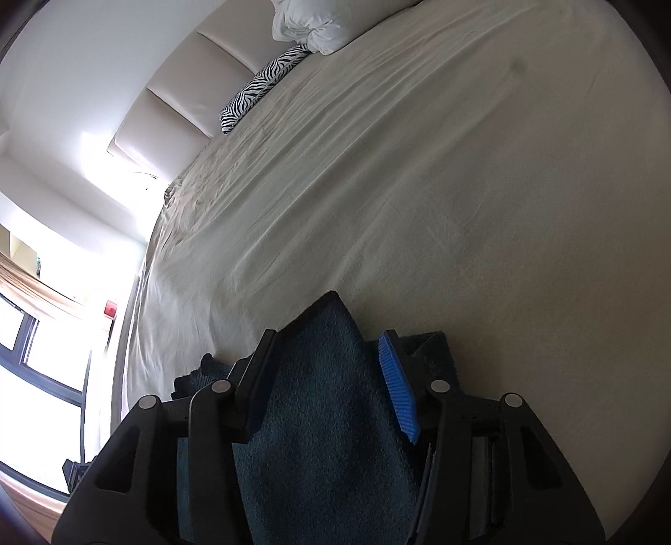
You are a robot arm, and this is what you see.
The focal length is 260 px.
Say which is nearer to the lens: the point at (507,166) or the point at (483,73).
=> point at (507,166)
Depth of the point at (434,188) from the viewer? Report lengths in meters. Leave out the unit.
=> 0.15
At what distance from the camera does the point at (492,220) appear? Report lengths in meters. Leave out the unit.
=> 0.12
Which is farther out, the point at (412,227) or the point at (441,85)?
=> point at (441,85)
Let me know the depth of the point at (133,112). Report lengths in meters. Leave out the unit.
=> 1.06
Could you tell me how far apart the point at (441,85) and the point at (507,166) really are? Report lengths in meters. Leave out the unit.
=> 0.14
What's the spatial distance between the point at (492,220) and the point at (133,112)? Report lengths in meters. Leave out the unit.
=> 1.89
